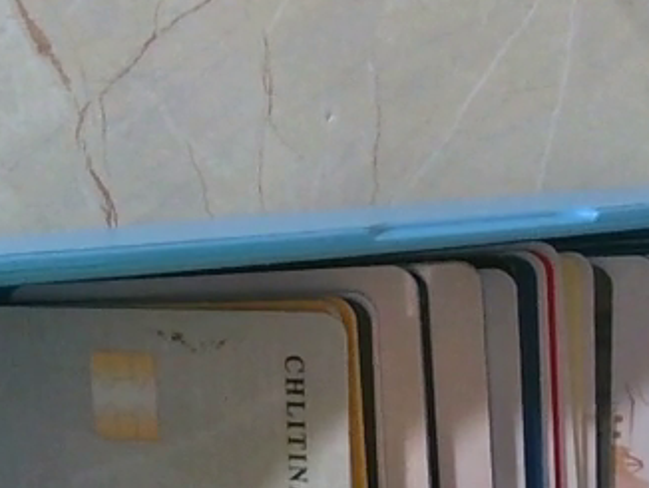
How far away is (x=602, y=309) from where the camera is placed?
0.321 feet

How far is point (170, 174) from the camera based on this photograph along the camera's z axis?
11.5 centimetres

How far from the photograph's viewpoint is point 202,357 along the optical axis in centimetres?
9.0

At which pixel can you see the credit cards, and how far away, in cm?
(648,449), 10.0 cm

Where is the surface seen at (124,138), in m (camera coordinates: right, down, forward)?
(-0.028, -0.015, 0.113)

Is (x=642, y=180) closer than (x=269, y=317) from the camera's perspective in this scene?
No

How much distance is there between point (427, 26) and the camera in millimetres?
123

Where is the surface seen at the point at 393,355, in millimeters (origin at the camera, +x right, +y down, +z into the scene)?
(8, 13, 92)

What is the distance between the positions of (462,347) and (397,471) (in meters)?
0.017

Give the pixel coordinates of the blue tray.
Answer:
[309,238]

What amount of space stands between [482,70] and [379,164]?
2.3 centimetres

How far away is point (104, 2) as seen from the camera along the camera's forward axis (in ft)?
0.364

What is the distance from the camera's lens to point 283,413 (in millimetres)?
89

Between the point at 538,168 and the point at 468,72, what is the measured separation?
0.020 m

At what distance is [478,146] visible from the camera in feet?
0.415

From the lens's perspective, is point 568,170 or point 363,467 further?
point 568,170

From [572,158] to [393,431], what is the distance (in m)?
0.063

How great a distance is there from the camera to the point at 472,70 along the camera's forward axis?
0.411 ft
